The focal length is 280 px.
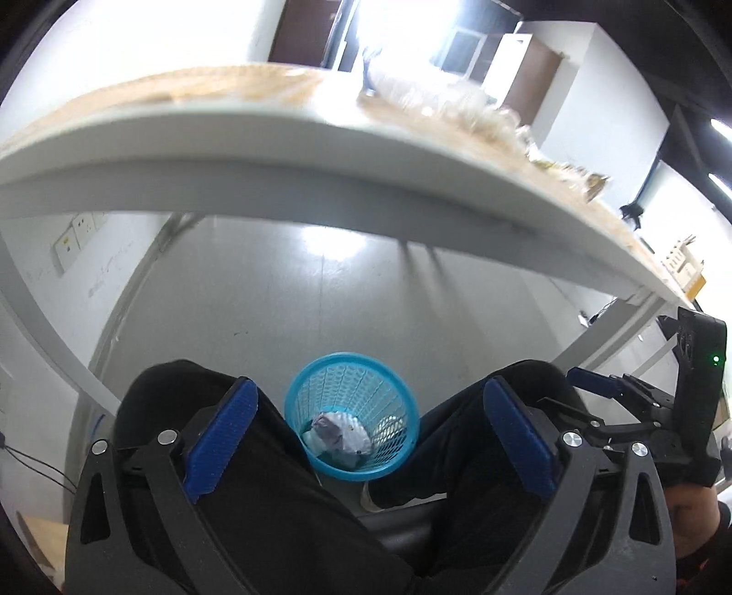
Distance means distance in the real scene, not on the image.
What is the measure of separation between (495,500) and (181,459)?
11.61 inches

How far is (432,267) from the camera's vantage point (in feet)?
4.479

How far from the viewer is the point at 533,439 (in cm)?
6.9

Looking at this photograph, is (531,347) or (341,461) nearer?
(341,461)

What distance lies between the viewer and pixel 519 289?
151.8 centimetres

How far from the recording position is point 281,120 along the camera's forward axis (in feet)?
0.298

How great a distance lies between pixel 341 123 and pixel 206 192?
69 millimetres

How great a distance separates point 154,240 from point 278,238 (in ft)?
1.801

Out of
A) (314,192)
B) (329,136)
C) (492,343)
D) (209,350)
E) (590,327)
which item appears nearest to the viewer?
(329,136)

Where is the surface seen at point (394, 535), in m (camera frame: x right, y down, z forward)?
(0.029, 0.265, 0.243)

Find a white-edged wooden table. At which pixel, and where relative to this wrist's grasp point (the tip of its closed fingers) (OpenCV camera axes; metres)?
(275, 151), offset (-0.039, -0.098, -0.030)

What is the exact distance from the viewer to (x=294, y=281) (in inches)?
40.37

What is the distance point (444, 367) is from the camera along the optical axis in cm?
95.9

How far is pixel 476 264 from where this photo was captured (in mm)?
1534

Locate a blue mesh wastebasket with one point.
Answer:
(354, 410)

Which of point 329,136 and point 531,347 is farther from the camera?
point 531,347

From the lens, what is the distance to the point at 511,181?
12.2cm

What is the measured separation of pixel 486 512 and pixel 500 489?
0.030 metres

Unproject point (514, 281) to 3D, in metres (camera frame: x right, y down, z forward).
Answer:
(0.888, -0.139, 1.562)
